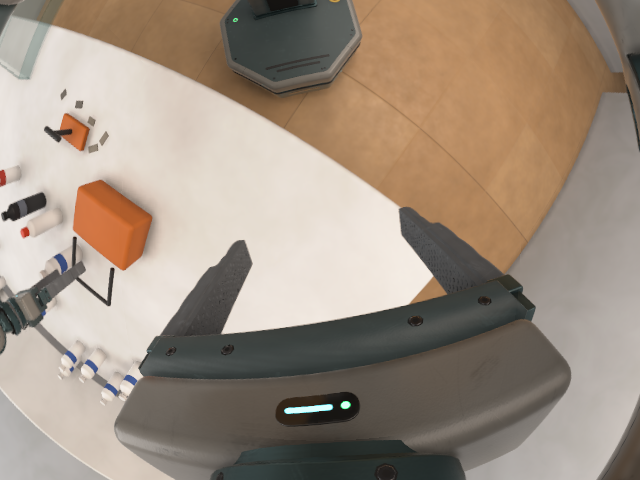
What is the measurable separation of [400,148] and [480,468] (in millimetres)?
1808

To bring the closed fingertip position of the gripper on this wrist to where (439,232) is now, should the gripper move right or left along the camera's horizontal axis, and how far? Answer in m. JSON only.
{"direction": "right", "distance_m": 0.069}

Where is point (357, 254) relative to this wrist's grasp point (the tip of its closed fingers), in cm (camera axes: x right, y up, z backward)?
(7.9, -3.4, -34.2)

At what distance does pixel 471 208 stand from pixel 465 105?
585mm

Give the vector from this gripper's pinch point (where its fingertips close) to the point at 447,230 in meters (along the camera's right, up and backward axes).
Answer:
(0.074, 0.003, 0.067)

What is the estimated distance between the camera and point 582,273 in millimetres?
888

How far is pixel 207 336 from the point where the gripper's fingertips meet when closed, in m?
0.140

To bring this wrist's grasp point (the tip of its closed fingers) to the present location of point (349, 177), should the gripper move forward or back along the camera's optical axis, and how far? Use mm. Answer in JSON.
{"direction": "forward", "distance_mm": 279}

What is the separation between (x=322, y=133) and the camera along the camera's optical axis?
3.773 feet

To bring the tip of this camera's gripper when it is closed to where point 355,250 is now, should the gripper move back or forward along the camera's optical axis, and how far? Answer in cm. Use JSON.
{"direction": "forward", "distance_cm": 33.8}

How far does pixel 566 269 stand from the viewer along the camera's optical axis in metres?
1.007

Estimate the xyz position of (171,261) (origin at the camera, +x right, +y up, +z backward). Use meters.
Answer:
(-0.365, -0.053, -0.553)

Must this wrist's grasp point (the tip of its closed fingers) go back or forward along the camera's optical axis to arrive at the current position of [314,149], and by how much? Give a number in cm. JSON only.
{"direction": "forward", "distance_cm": 26.2}

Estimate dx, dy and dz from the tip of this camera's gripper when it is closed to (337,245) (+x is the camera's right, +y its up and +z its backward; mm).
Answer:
(35, -14, -333)

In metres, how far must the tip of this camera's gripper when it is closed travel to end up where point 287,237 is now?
0.333

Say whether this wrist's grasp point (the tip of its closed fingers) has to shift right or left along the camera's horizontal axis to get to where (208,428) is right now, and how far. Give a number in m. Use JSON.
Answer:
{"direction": "left", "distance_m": 0.029}

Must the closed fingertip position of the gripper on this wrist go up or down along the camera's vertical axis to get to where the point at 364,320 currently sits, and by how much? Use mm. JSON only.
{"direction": "down", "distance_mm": 27}

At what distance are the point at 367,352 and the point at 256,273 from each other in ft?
1.736

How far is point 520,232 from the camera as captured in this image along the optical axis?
4.437 ft

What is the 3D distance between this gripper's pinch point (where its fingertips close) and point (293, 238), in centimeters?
33.1
